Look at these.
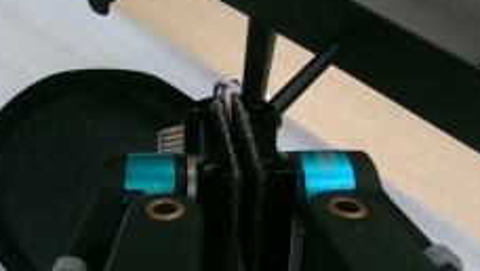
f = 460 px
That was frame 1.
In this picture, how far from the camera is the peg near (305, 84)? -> The estimated depth of the peg near (305, 84) from the camera is 5.5 inches.
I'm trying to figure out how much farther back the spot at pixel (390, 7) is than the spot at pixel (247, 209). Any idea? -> The extra depth of the spot at pixel (390, 7) over the spot at pixel (247, 209) is 54.3 inches.
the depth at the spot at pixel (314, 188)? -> From the viewpoint of this photo, the spot at pixel (314, 188) is 3.4 inches away.
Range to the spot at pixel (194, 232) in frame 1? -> Measured from the camera, the spot at pixel (194, 232) in frame 1 is 2.6 inches away.
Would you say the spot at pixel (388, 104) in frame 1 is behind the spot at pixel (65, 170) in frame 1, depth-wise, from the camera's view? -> Yes
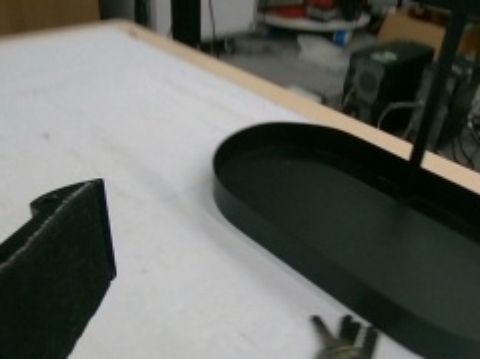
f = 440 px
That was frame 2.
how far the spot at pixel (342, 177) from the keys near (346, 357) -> Measured in 3D, the distance from the spot at pixel (342, 177) to the keys near (346, 357) is 7.9 inches.
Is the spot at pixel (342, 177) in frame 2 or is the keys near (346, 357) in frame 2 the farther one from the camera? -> In terms of distance to the camera, between the spot at pixel (342, 177) in frame 2 and the keys near (346, 357) in frame 2 the larger belongs to the spot at pixel (342, 177) in frame 2.
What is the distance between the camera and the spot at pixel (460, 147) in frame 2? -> By my estimate, the spot at pixel (460, 147) in frame 2 is 74.6 inches from the camera.
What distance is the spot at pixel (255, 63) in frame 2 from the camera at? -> The camera sees the spot at pixel (255, 63) in frame 2 at a depth of 97.0 inches.
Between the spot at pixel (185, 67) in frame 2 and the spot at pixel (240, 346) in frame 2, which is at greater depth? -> Given the spot at pixel (185, 67) in frame 2 and the spot at pixel (240, 346) in frame 2, the farther one from the lens is the spot at pixel (185, 67) in frame 2.
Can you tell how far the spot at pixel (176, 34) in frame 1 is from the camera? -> Measured from the camera, the spot at pixel (176, 34) in frame 1 is 15.1 inches away.
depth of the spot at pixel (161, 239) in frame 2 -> From the lens, the spot at pixel (161, 239) in frame 2 is about 13.3 inches away.
